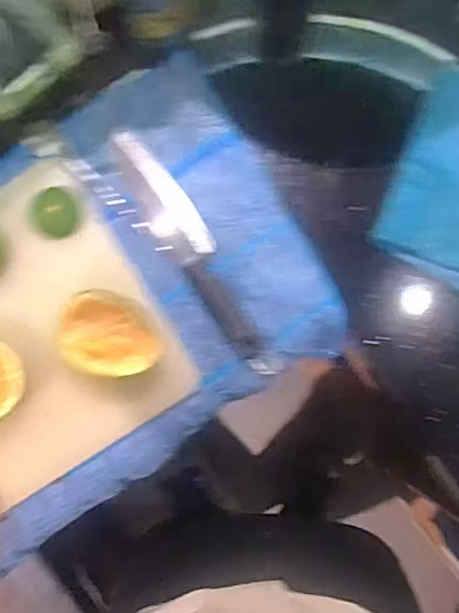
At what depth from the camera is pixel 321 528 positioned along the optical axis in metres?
1.288

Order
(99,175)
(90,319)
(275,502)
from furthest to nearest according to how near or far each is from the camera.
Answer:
(275,502), (99,175), (90,319)

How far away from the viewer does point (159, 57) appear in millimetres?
553

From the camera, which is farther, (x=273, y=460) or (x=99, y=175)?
(x=273, y=460)

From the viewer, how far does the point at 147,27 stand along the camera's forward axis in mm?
556

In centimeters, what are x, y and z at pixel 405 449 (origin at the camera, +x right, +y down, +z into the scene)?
(38.4, 31.4, 124.3)

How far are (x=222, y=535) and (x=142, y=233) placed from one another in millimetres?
953

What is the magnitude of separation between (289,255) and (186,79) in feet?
0.617

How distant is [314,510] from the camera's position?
1298mm

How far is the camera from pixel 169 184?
0.548 m

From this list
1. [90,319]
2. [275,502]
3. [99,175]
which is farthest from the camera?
[275,502]

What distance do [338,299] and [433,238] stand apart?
105 millimetres

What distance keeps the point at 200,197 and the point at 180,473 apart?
0.859 meters

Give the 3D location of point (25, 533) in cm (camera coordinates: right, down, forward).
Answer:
(-19.1, 21.2, 51.8)

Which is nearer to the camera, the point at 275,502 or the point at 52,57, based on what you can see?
the point at 52,57

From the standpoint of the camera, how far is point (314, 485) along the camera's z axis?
1305 mm

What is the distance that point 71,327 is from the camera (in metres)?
0.496

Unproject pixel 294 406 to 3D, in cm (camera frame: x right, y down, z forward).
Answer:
(15.1, 23.3, 133.3)

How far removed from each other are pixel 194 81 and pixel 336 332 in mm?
267

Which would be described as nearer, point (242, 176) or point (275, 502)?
point (242, 176)

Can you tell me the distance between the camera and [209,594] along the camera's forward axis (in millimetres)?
393

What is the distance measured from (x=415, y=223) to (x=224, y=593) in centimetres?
36.5

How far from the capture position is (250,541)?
4.236 ft
